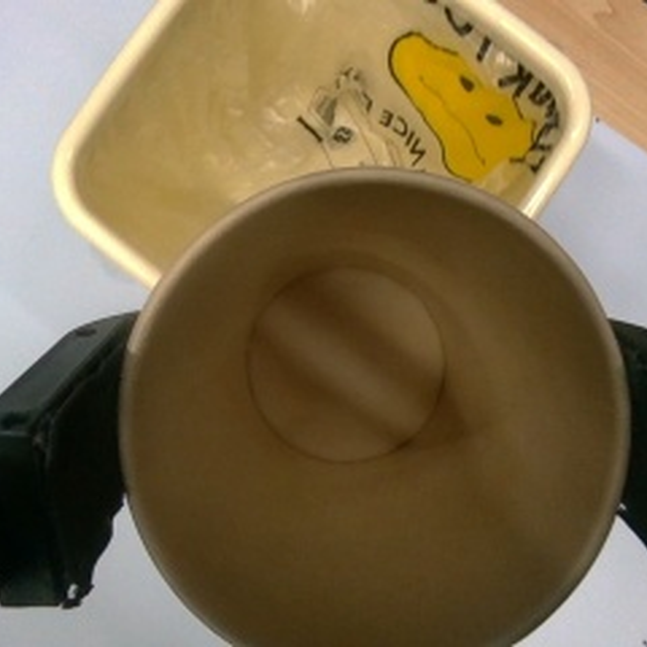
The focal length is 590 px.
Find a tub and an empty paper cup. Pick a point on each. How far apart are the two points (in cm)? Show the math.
Tub: at (203, 122), depth ≈ 29.5 cm
Empty paper cup: at (376, 405), depth ≈ 15.7 cm
Offset across the image ≈ 14.1 cm
Depth offset = 29.5 - 15.7 = 13.8 cm
Distance = √(offset across the image² + depth offset²) = √(14.1² + 13.8²) = 19.7 cm
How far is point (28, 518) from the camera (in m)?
0.067
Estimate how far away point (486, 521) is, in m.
0.097
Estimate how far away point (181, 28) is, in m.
0.224
